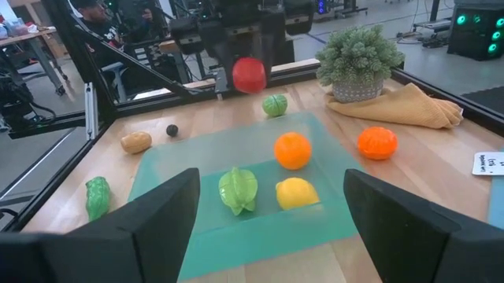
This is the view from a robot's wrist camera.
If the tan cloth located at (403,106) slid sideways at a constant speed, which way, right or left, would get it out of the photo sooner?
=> right
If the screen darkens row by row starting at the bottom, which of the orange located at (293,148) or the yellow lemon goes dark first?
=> the yellow lemon
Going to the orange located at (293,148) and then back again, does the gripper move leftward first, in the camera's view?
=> no
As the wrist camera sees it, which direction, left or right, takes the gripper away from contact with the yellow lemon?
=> left
